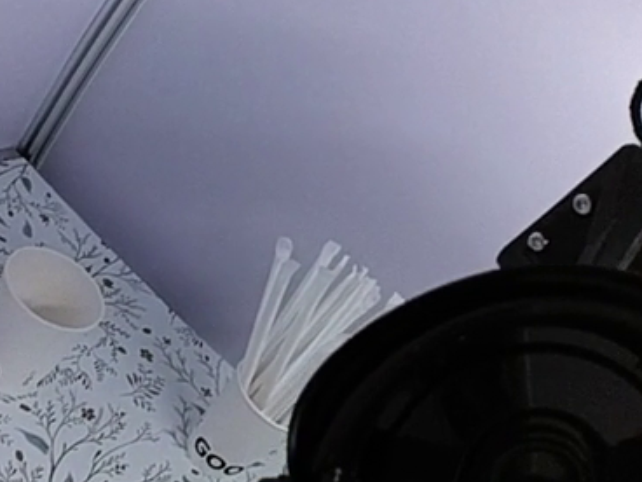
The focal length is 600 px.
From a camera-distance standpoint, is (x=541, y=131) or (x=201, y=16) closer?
(x=541, y=131)

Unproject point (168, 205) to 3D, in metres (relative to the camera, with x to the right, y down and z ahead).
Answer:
(-0.198, -0.045, 0.756)

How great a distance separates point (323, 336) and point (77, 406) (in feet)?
0.768

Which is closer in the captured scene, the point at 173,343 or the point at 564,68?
the point at 564,68

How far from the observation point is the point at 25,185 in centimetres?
68.1

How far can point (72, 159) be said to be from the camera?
0.778 metres

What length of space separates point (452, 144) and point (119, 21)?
449mm

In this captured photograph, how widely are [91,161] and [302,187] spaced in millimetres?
303

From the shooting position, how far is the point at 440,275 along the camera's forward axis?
0.687 meters

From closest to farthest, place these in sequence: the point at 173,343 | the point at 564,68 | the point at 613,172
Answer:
the point at 613,172, the point at 564,68, the point at 173,343

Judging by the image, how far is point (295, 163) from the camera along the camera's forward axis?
0.703m

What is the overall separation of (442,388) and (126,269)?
2.188ft

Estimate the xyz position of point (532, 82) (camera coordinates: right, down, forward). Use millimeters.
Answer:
(236, -172, 614)

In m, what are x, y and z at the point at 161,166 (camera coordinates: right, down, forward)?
(-0.207, -0.095, 0.747)

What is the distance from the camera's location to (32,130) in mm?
748

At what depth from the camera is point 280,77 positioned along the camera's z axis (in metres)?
0.687

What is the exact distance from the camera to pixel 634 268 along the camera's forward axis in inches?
7.95

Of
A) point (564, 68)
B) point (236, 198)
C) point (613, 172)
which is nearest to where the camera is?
point (613, 172)

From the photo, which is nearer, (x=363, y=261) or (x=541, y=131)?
(x=541, y=131)

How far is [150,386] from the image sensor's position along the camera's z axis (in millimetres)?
588

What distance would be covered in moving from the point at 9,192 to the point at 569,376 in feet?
2.282

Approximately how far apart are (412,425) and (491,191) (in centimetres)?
58.6

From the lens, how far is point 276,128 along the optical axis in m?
0.700
